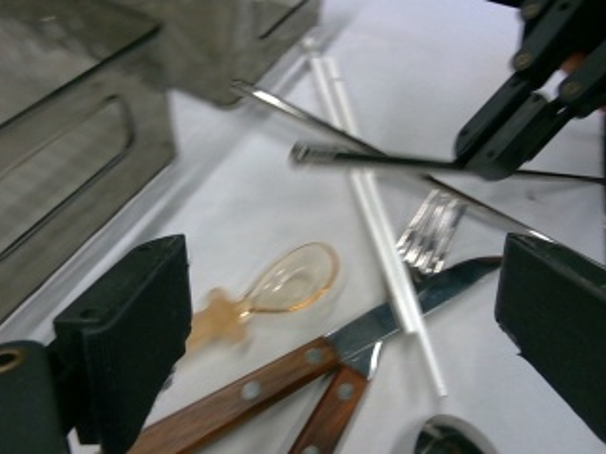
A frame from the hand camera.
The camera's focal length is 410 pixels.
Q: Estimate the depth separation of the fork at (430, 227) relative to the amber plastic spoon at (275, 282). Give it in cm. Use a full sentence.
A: Compared with the amber plastic spoon at (275, 282), the fork at (430, 227) is farther from the lens by 3.0 centimeters.
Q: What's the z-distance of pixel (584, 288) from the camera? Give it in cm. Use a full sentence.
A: The distance between the lens and pixel (584, 288) is 7.1 centimeters.
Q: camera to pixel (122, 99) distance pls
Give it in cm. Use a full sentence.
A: The camera sees pixel (122, 99) at a depth of 17.6 centimeters.
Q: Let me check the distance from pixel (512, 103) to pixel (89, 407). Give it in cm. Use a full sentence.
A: Pixel (89, 407) lies at a distance from pixel (512, 103) of about 18.0 centimeters.
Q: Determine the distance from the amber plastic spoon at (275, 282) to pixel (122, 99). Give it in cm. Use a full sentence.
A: The vector from the amber plastic spoon at (275, 282) to pixel (122, 99) has a length of 10.5 centimeters.
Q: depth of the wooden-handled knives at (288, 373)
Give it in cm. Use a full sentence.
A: The distance between the lens and the wooden-handled knives at (288, 373) is 16.1 centimeters.
